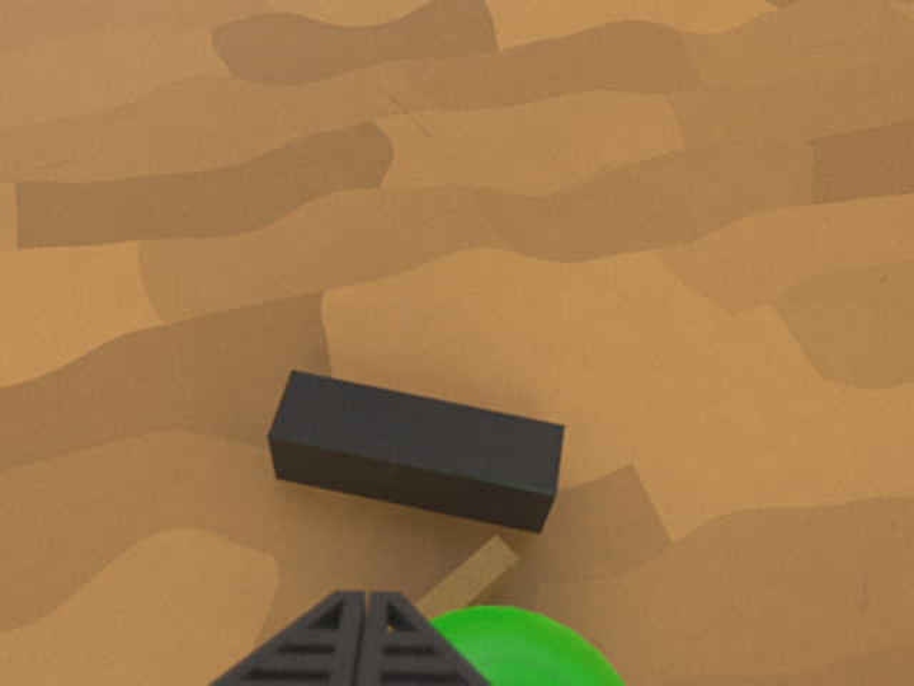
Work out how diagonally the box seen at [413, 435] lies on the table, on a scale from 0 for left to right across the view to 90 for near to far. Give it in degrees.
11°

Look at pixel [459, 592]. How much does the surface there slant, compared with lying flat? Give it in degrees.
0°

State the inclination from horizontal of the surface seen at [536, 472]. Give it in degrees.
0°

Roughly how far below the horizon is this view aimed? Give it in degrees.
54°

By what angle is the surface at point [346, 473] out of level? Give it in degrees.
90°

